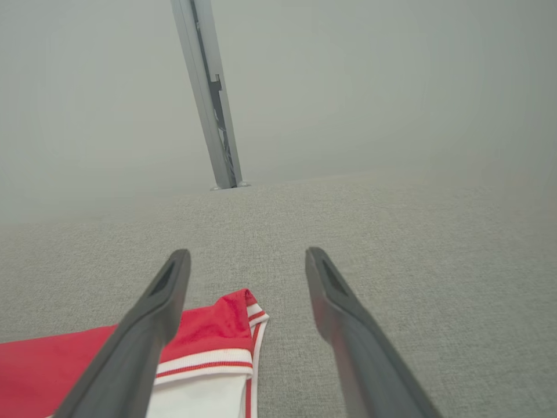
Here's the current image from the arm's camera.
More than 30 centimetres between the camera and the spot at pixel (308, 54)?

Yes.

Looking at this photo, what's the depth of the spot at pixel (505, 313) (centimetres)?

21.4 centimetres.

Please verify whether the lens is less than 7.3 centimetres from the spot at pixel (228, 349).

No.

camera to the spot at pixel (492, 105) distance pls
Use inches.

26.5 inches.

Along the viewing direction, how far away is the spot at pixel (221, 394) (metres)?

0.160 metres.

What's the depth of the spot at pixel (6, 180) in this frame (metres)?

0.711 metres.

